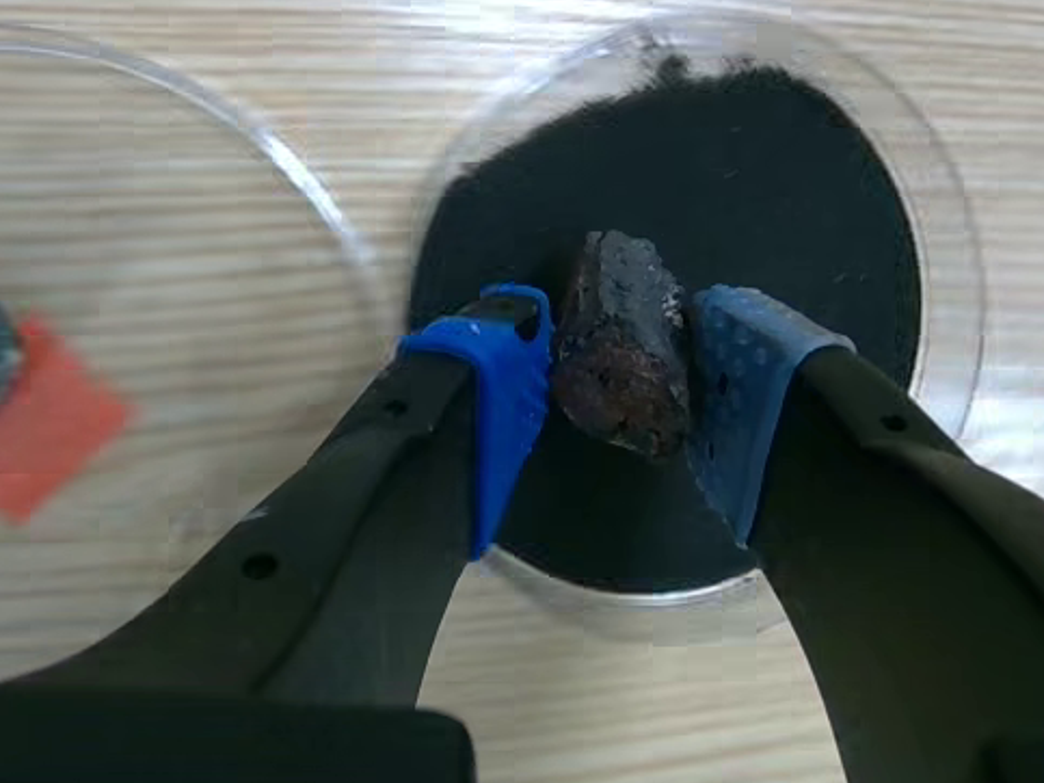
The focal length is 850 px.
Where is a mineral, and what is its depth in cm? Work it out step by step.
Position in the image: (621, 351)
Opposite edges: (556, 346), (681, 346)
Size in the image = 681 - 556 = 125 px
True size ≈ 2.1 cm
Depth = focal length * true size / size in the image = 850 * 2.1 / 125 = 14.3 cm
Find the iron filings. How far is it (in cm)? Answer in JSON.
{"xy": [774, 191], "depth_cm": 14.2}
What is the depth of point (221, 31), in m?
0.12
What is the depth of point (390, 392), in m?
0.11
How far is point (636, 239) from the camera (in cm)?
13.3
